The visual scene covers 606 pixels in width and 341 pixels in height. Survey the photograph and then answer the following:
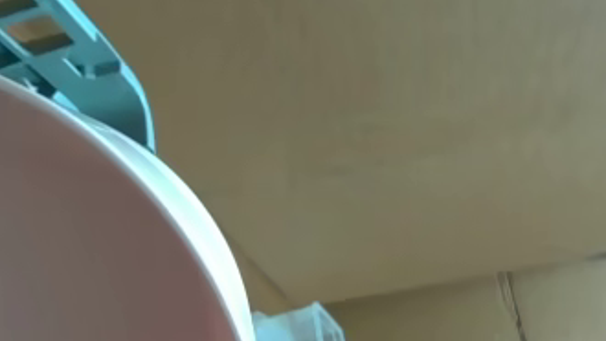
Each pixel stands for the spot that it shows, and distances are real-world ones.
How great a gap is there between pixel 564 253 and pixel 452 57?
824 mm

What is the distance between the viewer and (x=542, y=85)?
0.614 metres

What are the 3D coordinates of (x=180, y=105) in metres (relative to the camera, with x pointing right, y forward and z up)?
(-0.118, 0.571, 0.063)

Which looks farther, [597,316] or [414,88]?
[597,316]

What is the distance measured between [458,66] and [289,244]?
487 mm

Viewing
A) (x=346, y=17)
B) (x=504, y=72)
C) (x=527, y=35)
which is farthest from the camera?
(x=504, y=72)

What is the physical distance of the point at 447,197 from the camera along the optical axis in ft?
2.832

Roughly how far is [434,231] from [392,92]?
45.7cm

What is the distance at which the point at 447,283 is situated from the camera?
133.6 centimetres

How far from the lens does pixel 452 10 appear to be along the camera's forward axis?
1.622 feet

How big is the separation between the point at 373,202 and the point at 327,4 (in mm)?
421

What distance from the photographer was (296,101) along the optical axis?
589mm

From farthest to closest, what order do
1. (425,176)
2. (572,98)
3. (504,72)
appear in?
(425,176), (572,98), (504,72)

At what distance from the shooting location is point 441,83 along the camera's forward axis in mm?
589

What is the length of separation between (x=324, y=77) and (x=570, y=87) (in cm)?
25.8

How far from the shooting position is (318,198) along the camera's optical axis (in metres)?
0.817

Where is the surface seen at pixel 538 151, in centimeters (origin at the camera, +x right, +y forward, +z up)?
(28.7, 75.3, 2.3)

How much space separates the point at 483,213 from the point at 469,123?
0.309 m

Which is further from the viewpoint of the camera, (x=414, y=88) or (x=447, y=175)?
(x=447, y=175)

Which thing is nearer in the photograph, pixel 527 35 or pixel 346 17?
pixel 346 17

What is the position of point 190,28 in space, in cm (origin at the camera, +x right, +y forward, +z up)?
(-9.0, 47.3, 11.3)

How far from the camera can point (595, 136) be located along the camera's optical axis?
733 millimetres

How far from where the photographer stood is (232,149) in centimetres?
65.9
